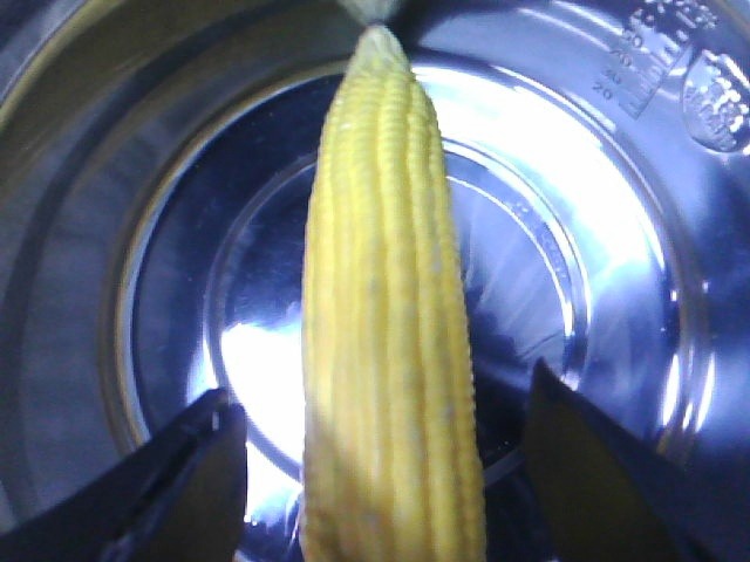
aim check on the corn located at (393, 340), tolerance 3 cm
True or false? true
